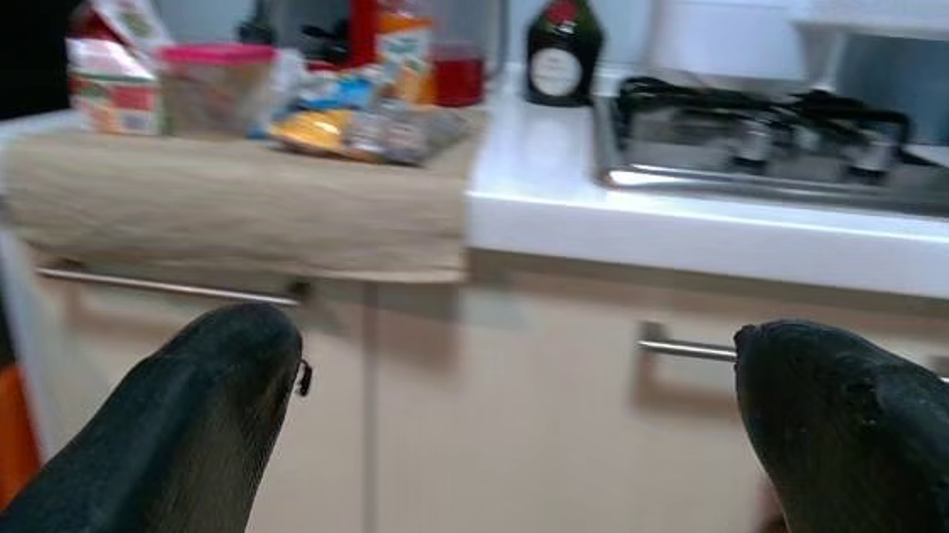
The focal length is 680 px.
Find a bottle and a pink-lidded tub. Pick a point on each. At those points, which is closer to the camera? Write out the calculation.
Bottle: pixel (403, 31), depth: about 59.2 cm
Pink-lidded tub: pixel (216, 85), depth: about 49.7 cm
Compare the depths: 49.7 < 59.2
Closer: pink-lidded tub
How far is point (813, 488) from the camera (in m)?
0.081
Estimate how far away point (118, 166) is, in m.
0.450
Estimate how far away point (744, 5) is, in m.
0.635
